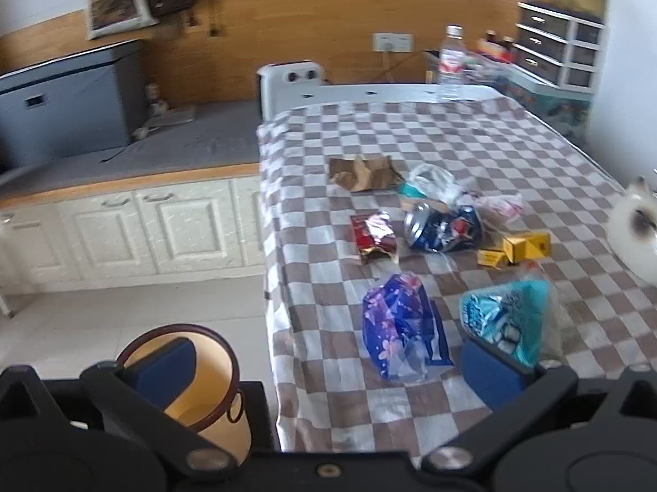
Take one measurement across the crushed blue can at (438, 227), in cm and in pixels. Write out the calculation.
Actual size: about 10.5 cm
Edge pixels: (404, 225), (483, 231)
Apparent size = sqrt((483 - 404)^2 + (231 - 225)^2) = 79 px
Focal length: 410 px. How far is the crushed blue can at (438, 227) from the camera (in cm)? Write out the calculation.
Depth = focal length * actual size / apparent size = 410 * 10.5 / 79 = 54.5 cm
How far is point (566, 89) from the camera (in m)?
1.301
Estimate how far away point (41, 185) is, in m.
1.195
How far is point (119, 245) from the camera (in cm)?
139.9
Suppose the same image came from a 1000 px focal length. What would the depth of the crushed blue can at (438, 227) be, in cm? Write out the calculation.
Depth = focal length * actual size / apparent size = 1000 * 10.5 / 79 = 132.9 cm
